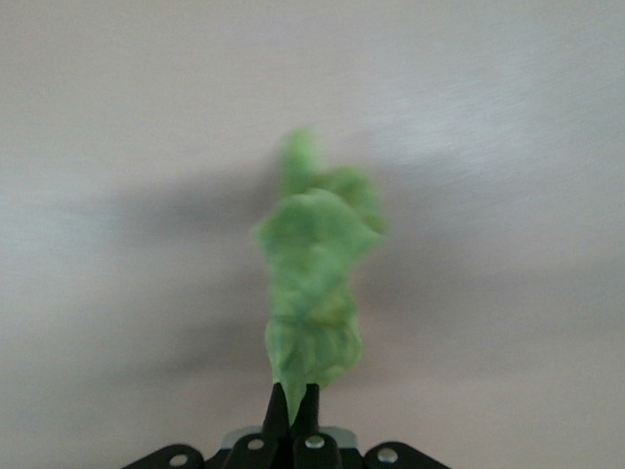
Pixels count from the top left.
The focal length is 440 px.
The camera is separated from the leaf at column 314, row 282 by 15.0cm.
From where the picture was taken, the spot at column 240, row 133 is about 22.3cm away.
The spot at column 613, row 414 sits 22.0cm from the camera.
Measured from the camera, the spot at column 122, row 97 is 22.6cm away.
From the lens, the spot at column 393, row 170 is about 21.7cm away.
Along the camera's viewing axis, the spot at column 146, row 355 is 24.6cm out.
As the crow flies, the spot at column 553, row 396 to the leaf at column 314, row 282 is 16.0cm.
The distance between the lens and the spot at column 553, row 396 is 22.2cm.
